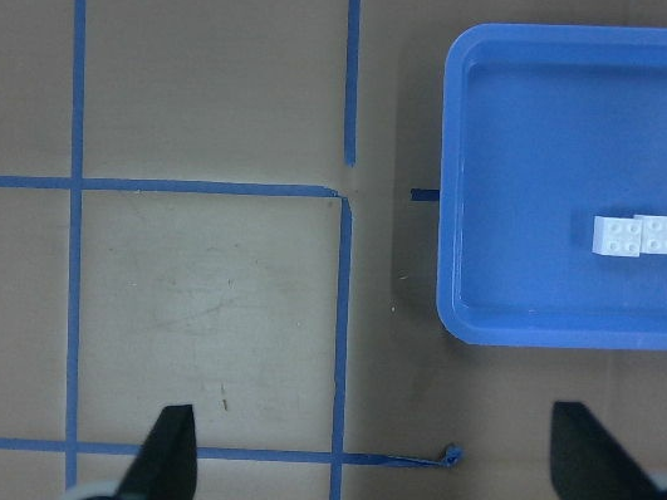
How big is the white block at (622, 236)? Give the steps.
Physical size: about 3.8 cm
Endpoints: (593, 235), (640, 238)
Apparent size = sqrt((640 - 593)^2 + (238 - 235)^2) = 47 px
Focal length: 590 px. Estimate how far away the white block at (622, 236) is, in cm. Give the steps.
Depth = focal length * physical size / apparent size = 590 * 3.8 / 47 = 47.7 cm
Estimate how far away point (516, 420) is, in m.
0.535
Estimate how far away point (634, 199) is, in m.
0.510
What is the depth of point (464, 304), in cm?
50.8
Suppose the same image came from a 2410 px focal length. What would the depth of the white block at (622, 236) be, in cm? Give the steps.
Depth = focal length * physical size / apparent size = 2410 * 3.8 / 47 = 194.9 cm
